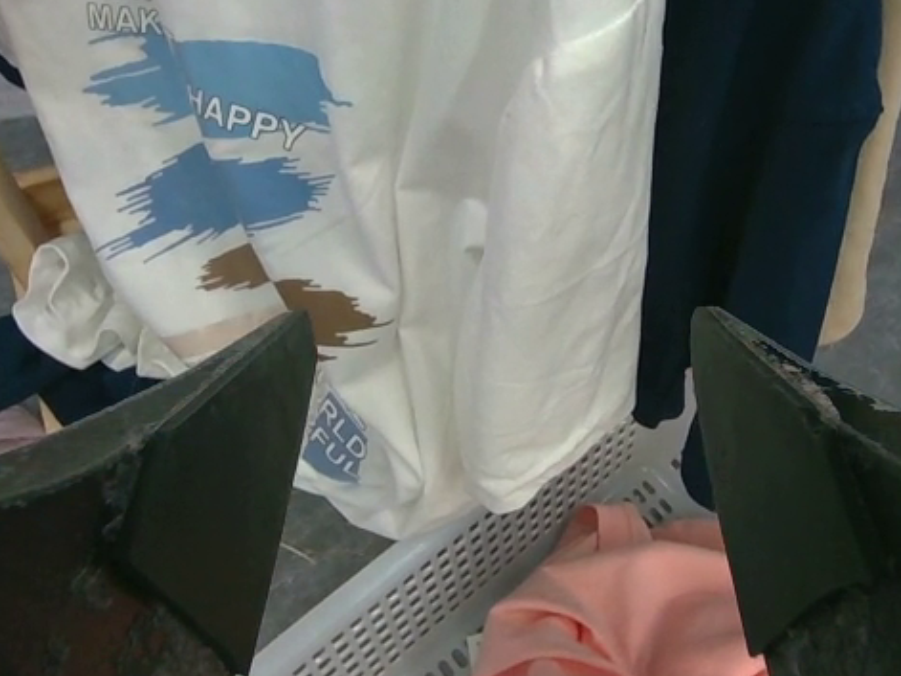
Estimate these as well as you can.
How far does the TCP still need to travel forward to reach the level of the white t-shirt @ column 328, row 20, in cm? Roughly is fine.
About 11 cm.

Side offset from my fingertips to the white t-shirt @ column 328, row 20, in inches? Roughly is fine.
Just about 2 in to the left.

